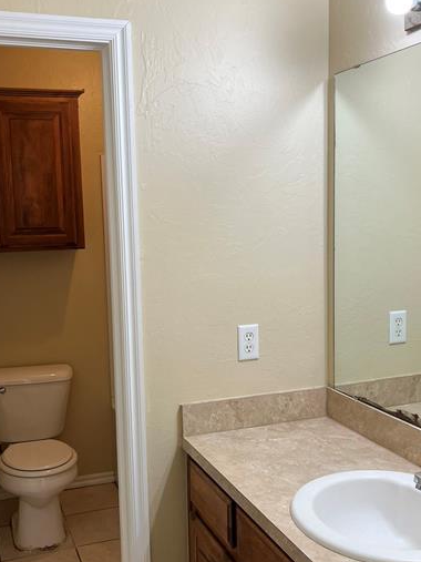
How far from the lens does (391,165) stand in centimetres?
205

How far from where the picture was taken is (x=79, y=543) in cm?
312

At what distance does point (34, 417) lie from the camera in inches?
132

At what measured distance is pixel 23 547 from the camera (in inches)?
120

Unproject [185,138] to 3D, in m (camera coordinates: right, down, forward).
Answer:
(-0.08, -0.46, 2.09)

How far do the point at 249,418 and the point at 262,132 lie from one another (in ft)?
3.19

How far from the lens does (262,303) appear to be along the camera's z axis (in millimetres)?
2257

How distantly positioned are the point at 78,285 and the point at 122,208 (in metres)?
1.63

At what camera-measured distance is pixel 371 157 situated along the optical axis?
213 cm

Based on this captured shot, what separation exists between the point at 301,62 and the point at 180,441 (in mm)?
1339

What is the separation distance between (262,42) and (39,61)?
5.43ft

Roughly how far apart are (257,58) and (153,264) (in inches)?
29.9

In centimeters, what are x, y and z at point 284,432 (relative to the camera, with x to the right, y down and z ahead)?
(25, 51, 222)

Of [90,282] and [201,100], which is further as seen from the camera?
[90,282]

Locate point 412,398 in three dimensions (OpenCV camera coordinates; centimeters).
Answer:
(60, 35, 196)

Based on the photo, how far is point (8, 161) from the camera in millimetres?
3215

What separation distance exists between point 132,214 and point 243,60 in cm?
63

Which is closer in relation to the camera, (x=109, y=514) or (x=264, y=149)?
(x=264, y=149)

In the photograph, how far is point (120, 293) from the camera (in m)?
2.07

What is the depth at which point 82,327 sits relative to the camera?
3596 millimetres
